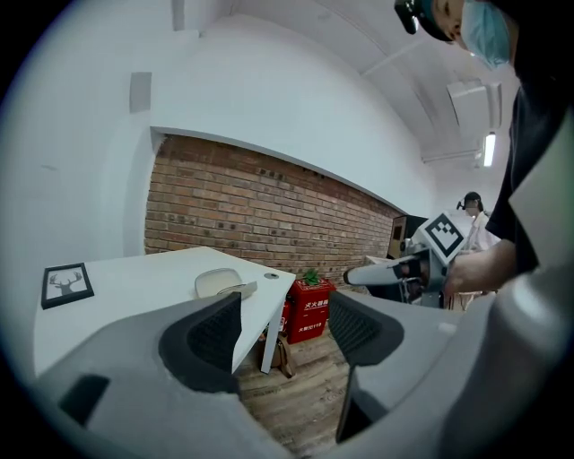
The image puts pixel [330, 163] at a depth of 97.3 cm.
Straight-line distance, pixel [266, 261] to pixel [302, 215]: 45.3 cm.
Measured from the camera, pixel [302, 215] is 107.3 cm away.
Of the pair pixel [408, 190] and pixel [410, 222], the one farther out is pixel [408, 190].
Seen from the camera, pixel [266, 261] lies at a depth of 98.5 cm.
